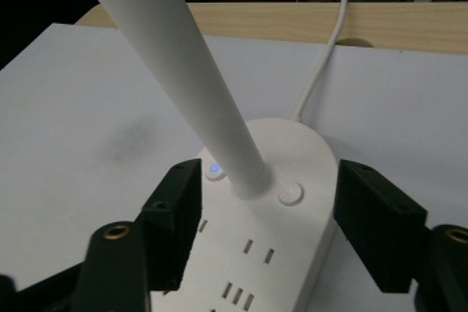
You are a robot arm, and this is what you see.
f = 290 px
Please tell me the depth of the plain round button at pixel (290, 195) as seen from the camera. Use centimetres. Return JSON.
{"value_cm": 15.9}
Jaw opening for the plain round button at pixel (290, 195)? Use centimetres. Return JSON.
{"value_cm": 1.4}
